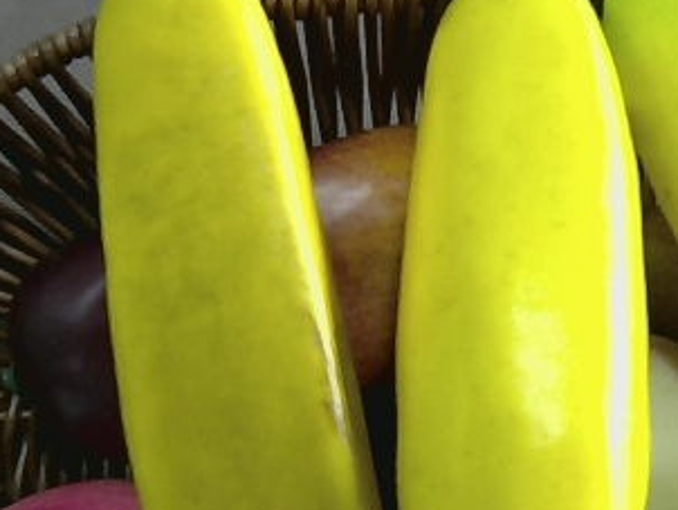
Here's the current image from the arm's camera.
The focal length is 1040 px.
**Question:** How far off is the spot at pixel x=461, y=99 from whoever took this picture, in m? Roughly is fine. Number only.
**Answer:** 0.18

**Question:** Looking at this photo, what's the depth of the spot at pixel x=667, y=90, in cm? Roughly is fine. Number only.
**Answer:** 19

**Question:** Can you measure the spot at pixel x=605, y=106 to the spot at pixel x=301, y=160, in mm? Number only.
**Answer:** 51

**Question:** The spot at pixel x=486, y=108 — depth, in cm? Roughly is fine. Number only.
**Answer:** 18

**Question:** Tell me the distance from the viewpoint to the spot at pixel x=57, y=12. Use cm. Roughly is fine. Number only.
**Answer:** 27

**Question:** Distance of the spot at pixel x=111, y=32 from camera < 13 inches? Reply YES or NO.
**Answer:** YES

